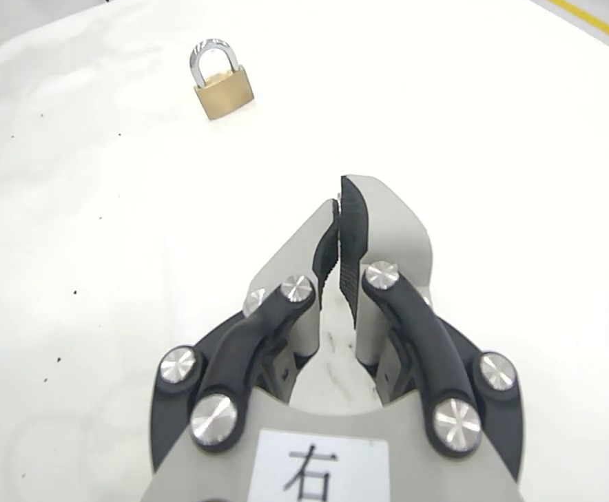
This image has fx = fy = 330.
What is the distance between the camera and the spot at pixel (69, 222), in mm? 251 millimetres.
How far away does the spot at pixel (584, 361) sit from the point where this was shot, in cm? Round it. 17 centimetres, roughly.
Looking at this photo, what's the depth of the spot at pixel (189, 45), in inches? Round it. Close to 13 inches.
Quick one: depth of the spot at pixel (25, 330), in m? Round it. Roughly 0.22 metres.
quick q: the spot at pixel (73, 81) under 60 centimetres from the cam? Yes.
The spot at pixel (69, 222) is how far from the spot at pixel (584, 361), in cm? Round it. I get 34 centimetres.
